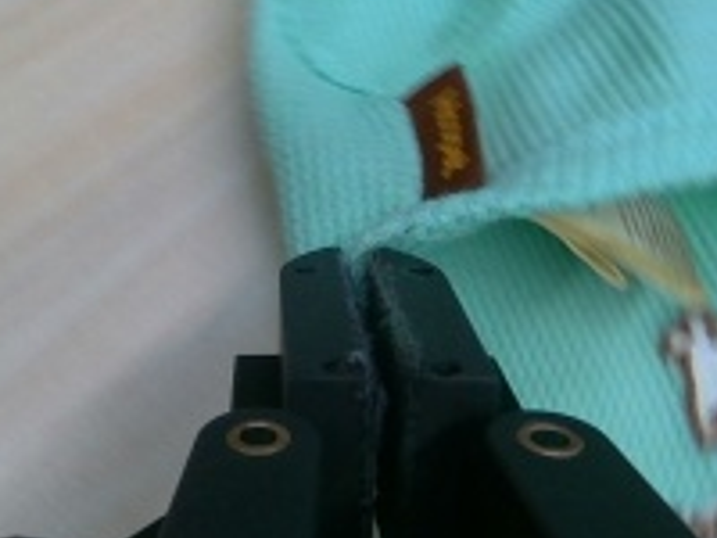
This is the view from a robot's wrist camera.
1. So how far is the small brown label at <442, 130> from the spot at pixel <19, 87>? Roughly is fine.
Estimated: 88 mm.
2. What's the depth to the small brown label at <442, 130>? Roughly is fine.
It's roughly 142 mm from the lens.
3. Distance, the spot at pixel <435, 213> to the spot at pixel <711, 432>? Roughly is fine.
Around 54 mm, point to point.
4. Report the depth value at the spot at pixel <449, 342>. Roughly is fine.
Looks like 85 mm.
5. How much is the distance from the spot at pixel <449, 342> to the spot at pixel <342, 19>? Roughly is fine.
I get 103 mm.
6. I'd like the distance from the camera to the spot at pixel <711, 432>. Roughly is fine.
The spot at pixel <711, 432> sits about 123 mm away.
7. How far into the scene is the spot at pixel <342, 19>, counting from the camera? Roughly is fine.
166 mm.
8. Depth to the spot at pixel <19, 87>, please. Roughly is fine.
I'd estimate 157 mm.
